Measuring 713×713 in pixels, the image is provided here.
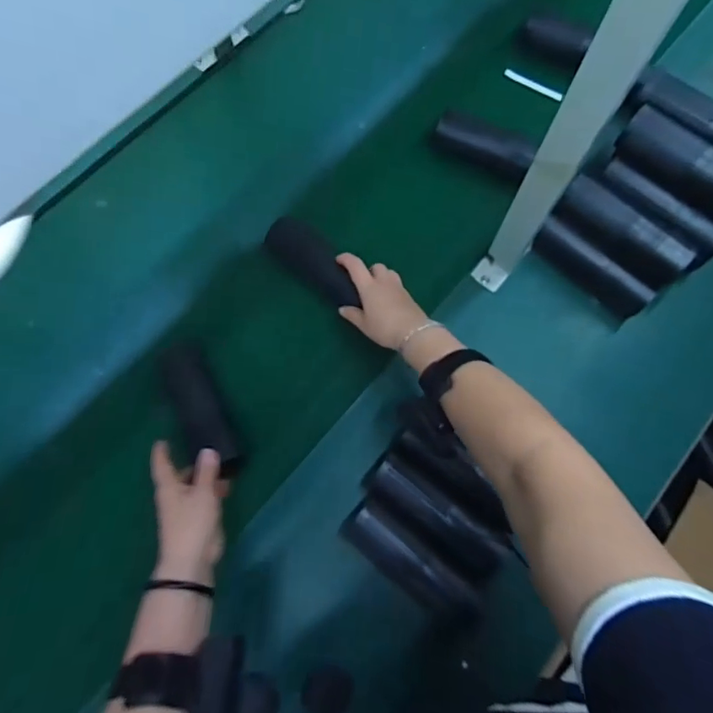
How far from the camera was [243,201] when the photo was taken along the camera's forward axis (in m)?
0.86

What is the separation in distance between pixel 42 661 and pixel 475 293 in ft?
2.46

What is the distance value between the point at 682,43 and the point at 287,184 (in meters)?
0.67

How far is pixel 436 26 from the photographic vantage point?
2.724ft

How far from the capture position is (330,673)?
0.57 meters

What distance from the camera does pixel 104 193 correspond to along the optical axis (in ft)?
2.42

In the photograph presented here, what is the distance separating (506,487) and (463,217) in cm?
38.8

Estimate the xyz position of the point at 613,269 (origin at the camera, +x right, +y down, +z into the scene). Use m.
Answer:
(0.316, -0.107, 0.627)

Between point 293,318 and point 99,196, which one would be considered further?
point 99,196

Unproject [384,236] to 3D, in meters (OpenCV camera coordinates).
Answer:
(0.037, -0.155, 0.665)

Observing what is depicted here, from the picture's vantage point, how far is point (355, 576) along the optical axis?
0.59m

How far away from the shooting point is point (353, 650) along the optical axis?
1.871 ft

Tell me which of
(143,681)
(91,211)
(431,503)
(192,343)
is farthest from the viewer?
(91,211)

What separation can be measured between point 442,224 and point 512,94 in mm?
292

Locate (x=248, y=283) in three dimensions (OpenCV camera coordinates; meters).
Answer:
(-0.135, -0.092, 0.654)

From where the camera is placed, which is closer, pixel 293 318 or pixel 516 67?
pixel 293 318

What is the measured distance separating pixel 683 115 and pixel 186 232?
2.238 ft

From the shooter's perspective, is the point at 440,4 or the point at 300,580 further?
the point at 440,4

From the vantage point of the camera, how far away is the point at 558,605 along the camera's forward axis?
308 millimetres

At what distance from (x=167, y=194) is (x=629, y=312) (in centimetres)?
67.8

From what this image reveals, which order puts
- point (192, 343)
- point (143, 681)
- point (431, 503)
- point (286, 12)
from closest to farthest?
1. point (143, 681)
2. point (431, 503)
3. point (192, 343)
4. point (286, 12)

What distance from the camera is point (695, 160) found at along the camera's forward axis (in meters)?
0.56

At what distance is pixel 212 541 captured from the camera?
1.632 ft
